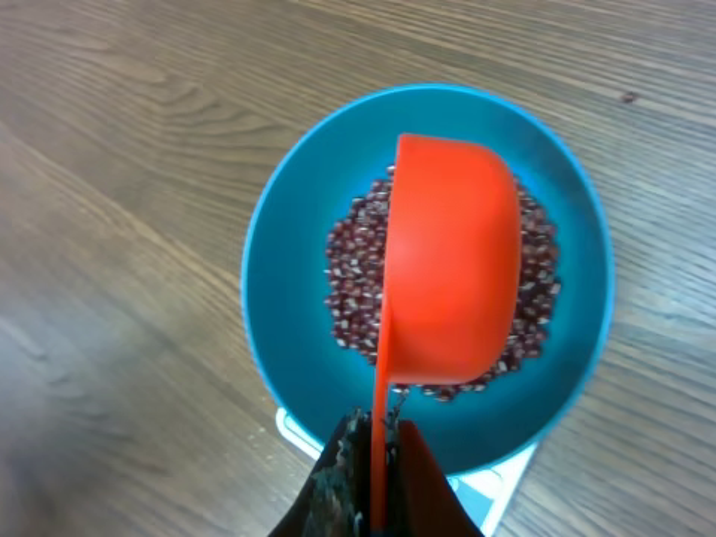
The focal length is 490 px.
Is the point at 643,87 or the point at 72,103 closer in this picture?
the point at 643,87

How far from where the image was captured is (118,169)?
0.444m

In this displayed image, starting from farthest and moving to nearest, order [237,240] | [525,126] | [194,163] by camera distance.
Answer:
[194,163], [237,240], [525,126]

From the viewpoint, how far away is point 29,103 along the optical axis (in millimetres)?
514

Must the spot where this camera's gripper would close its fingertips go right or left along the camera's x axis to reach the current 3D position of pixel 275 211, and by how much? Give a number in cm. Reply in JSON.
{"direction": "left", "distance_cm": 4.7}

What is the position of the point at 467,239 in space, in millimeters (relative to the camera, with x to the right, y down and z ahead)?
(22, -6, 97)

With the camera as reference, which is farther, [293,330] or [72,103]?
[72,103]

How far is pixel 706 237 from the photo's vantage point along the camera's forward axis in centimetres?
23.7

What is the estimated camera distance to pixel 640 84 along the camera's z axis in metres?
0.256

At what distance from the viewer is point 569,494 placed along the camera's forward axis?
0.259 meters

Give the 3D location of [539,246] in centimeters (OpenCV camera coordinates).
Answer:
(8.7, -1.0, 22.7)

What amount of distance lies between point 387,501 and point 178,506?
14.71 inches

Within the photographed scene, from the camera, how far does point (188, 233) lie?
40.0cm

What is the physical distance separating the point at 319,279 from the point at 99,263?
0.271 metres

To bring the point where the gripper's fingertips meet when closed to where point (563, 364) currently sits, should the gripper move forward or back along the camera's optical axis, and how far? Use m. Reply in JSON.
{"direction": "forward", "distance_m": 0.111}

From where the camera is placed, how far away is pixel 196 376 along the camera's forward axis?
38.6cm

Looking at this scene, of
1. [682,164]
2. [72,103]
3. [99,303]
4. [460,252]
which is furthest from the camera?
[72,103]

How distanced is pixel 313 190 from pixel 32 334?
15.08 inches

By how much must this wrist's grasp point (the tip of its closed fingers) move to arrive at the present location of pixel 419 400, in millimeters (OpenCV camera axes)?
(27, 35, 159)

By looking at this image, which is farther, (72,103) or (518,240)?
(72,103)

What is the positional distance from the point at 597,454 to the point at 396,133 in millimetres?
202

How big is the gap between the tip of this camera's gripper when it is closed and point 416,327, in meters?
0.023

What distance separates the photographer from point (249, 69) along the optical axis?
38.5 centimetres

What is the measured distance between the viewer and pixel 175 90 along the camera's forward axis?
420 mm

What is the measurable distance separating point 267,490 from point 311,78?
299mm

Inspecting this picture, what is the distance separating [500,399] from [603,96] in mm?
179

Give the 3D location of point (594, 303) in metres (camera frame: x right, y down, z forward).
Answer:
(0.093, 0.014, 0.184)
